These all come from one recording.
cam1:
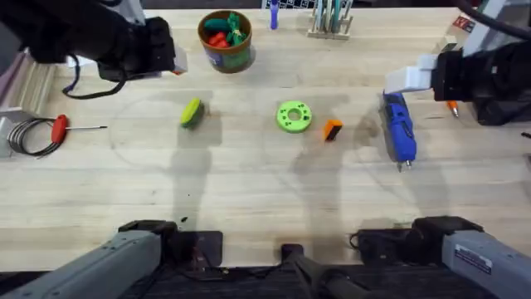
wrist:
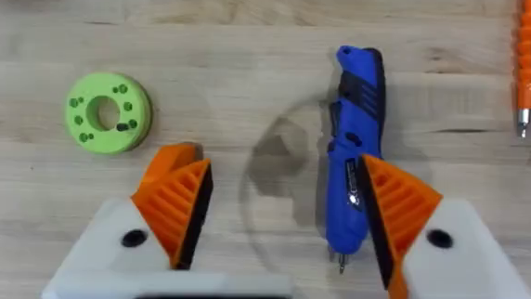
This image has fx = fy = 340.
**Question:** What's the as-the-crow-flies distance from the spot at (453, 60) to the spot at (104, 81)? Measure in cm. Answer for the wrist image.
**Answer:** 36.9 cm.

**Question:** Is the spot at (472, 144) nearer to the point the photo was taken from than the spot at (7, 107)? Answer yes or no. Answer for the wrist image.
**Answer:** Yes.

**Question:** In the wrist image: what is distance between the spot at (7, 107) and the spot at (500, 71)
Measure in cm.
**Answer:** 54.6 cm.

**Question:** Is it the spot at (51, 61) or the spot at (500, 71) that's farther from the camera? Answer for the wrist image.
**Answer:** The spot at (51, 61).

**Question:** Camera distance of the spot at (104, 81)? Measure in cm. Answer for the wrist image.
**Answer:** 36.8 cm.

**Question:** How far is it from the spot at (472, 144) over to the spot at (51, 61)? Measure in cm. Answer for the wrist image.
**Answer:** 47.2 cm.

